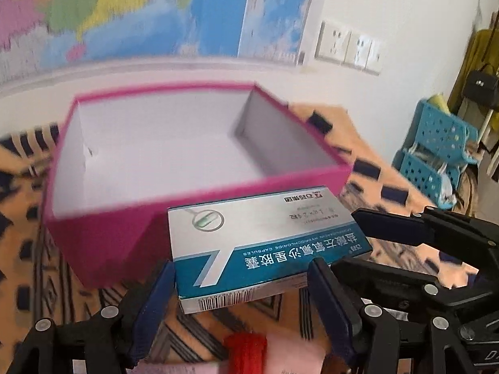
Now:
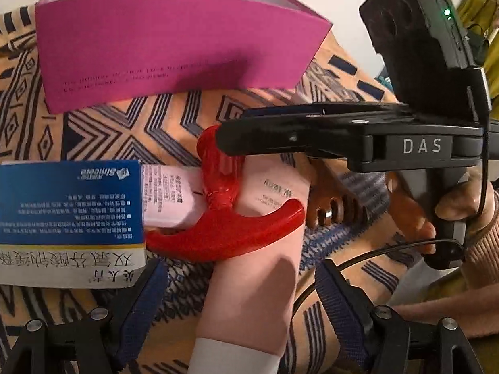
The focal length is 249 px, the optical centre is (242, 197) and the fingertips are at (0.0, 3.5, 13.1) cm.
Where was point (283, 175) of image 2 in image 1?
[299, 360]
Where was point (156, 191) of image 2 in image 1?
out of view
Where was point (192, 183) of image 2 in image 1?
out of view
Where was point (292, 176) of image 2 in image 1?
[307, 357]
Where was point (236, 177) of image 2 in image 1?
out of view
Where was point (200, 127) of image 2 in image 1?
[227, 312]
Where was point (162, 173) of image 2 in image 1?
out of view
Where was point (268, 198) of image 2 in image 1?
out of view
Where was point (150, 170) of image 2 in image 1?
[186, 373]
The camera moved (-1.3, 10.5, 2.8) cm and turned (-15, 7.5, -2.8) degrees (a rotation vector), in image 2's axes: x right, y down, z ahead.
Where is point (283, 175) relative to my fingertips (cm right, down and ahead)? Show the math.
In image 1: (299, 360)
Lens distortion: too large to triangulate
Estimated depth ≈ 18.3 cm
Right of the camera = (x - centre x) * depth / focal length = (283 - 242) * 18.3 / 249 = 3.0 cm
Down from the camera = (y - centre y) * depth / focal length = (175 - 197) * 18.3 / 249 = -1.6 cm
From the fingertips = (right, down, depth) - fingertips = (3.0, -1.6, 18.3) - (0.0, 3.5, 13.1) = (3.0, -5.1, 5.2) cm
Would closing now pinch that exact spot? no
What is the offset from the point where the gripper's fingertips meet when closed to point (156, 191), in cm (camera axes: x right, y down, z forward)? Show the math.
In image 1: out of view, so can't triangulate
Estimated depth ≈ 13.6 cm
Right of the camera ≈ -4.9 cm
Down from the camera ≈ -0.4 cm
From the fingertips = (right, down, depth) - fingertips = (-4.9, -0.4, 13.6) - (0.0, 3.5, 13.1) = (-4.9, -3.9, 0.5) cm
Would closing now pinch that exact spot? no
